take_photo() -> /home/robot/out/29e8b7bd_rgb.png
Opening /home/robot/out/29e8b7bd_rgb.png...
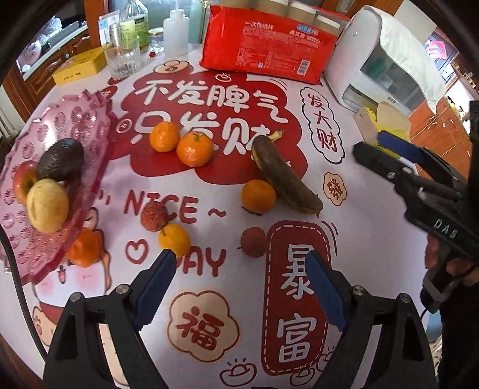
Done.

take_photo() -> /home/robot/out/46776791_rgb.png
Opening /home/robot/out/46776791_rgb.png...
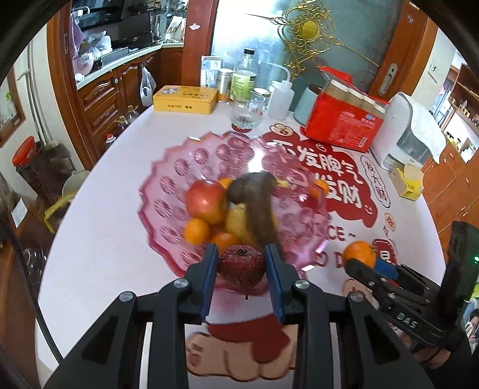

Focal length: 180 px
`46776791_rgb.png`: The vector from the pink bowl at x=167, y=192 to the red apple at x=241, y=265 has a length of 0.20 metres.
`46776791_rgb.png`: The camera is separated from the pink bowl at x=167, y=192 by 0.26 metres.
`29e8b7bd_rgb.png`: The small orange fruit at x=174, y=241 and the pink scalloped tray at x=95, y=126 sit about 0.19 metres from each other.
